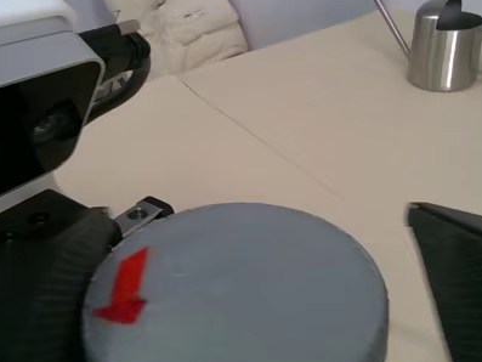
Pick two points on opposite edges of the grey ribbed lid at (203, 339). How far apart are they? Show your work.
Actual span ≈ 4.4 cm
Edge pixels: (84, 339), (386, 339)
Span in pixels = 386 - 84 = 302 px
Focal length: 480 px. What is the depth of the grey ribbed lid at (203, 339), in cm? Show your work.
Depth = focal length · actual span / span in pixels = 480 · 4.4 / 302 = 7.0 cm
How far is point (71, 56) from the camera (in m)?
0.100
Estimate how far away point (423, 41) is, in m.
0.528
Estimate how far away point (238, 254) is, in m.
0.079
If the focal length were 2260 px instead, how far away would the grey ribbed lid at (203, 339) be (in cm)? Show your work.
Depth = focal length · actual span / span in pixels = 2260 · 4.4 / 302 = 32.9 cm
